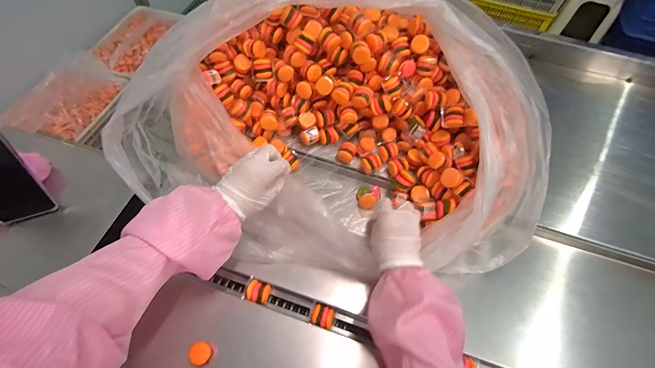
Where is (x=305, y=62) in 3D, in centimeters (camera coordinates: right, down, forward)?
(-3.8, -20.6, 55.3)

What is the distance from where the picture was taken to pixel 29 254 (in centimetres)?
56.1

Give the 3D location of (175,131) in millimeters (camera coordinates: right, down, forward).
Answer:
(-242, -84, 523)

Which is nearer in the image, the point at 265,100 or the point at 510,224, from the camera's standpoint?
the point at 510,224

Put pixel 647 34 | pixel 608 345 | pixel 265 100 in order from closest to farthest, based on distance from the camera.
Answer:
pixel 265 100, pixel 608 345, pixel 647 34

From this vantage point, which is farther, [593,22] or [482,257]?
[593,22]

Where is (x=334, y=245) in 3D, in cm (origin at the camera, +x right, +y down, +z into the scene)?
(1.0, 9.2, 48.9)

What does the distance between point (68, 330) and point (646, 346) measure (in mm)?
994

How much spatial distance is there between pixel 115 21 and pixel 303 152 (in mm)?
1587

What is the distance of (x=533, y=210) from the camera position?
1.638 feet

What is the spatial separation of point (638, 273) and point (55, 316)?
108.4 centimetres

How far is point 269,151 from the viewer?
18.37 inches

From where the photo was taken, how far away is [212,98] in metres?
0.498

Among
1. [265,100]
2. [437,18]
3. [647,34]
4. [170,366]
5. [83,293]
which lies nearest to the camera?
[83,293]

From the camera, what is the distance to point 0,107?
4.401ft

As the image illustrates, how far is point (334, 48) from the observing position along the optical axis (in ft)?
1.795

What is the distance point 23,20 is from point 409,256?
1.534m

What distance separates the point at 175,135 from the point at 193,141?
30 millimetres

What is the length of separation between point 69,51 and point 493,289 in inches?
78.73

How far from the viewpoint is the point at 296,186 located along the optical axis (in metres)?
0.503

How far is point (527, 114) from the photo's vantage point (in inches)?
19.78

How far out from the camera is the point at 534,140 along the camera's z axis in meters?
0.500

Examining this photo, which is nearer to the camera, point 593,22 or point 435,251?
point 435,251
